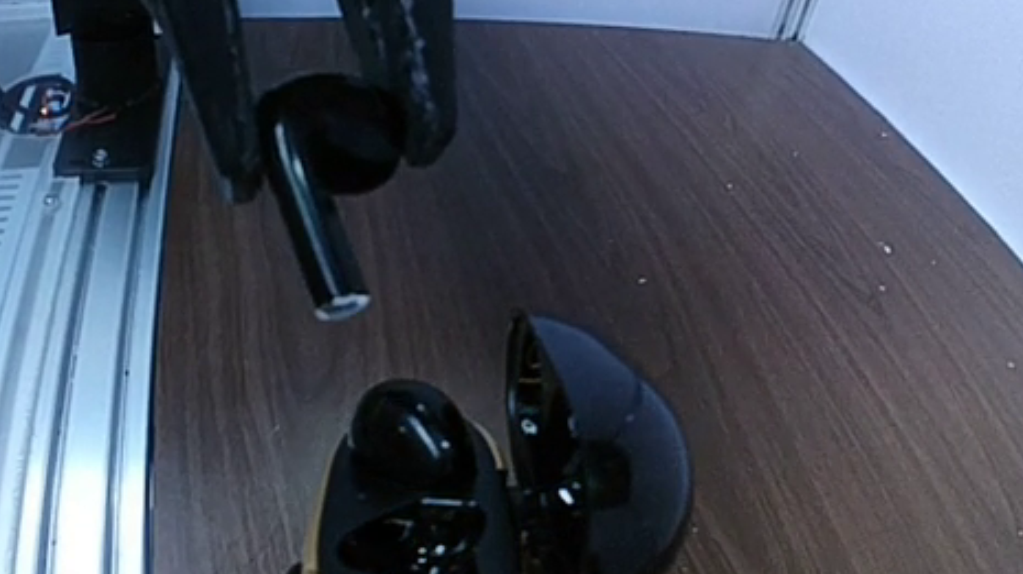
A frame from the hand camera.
From the viewpoint of this photo, the glossy black earbud at column 408, row 438 is 3.3 inches away.
Width-wise, the glossy black earbud at column 408, row 438 comes in at 0.6 inches.
From where the picture was taken, the lid at column 599, row 449 is about 2.8 inches away.
The segment joining the glossy black earbud at column 408, row 438 and the lid at column 599, row 449 has a length of 0.9 inches.
